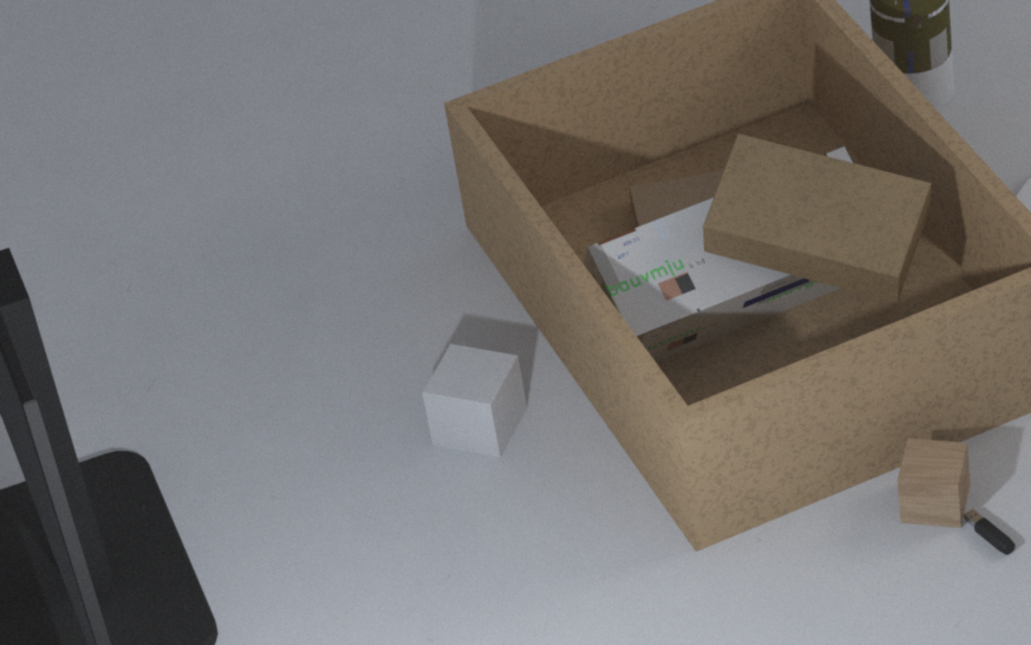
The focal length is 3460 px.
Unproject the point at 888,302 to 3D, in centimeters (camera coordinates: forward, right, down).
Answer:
(250.7, 27.0, -1.4)

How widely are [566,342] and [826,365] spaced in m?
0.247

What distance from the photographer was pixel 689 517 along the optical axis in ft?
7.656

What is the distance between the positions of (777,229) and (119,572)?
51.4cm

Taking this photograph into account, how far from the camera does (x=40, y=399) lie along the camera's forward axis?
2256mm

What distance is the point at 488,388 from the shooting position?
7.944ft

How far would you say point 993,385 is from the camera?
7.793 feet

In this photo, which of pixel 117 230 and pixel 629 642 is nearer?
pixel 629 642

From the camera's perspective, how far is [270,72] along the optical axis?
9.225 ft

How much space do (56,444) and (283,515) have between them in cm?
20.8

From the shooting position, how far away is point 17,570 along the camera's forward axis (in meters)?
2.408

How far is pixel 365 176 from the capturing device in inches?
106.16

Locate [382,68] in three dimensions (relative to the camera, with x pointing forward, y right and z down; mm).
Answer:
(2797, -108, -205)

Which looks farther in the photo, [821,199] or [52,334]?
[52,334]

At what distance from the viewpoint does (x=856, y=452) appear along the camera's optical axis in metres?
2.358

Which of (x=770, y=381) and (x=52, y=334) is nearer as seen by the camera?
(x=770, y=381)

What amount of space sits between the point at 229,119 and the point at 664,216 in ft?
1.313
